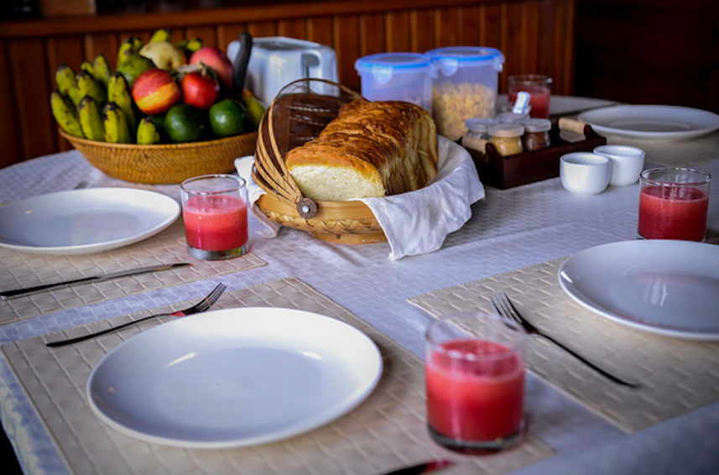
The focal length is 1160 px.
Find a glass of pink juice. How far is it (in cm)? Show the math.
Pixel: (475, 383)
Endpoints: (471, 314), (478, 453)
Size in pixels = √((478 - 471)² + (453 - 314)²) = 139 px
True size ≈ 10.9 cm
Distance = focal length · true size / size in pixels = 1160 · 10.9 / 139 = 91.0 cm
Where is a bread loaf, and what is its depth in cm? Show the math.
Pixel: (367, 152)
Endpoints: (290, 174), (435, 133)
Size in pixels = √((435 - 290)² + (174 - 133)²) = 151 px
True size ≈ 17.4 cm
Distance = focal length · true size / size in pixels = 1160 · 17.4 / 151 = 133.7 cm
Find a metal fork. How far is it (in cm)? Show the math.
Pixel: (183, 312)
Endpoints: (49, 346), (226, 287)
Size in pixels = √((226 - 49)² + (346 - 287)²) = 187 px
True size ≈ 18.5 cm
Distance = focal length · true size / size in pixels = 1160 · 18.5 / 187 = 114.8 cm
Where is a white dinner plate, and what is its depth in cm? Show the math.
Pixel: (233, 378)
Endpoints: (87, 393), (379, 360)
Size in pixels = √((379 - 87)² + (393 - 360)²) = 294 px
True size ≈ 25.4 cm
Distance = focal length · true size / size in pixels = 1160 · 25.4 / 294 = 100.2 cm
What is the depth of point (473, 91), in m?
1.677
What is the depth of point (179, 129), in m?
1.463
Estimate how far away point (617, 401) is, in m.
0.964
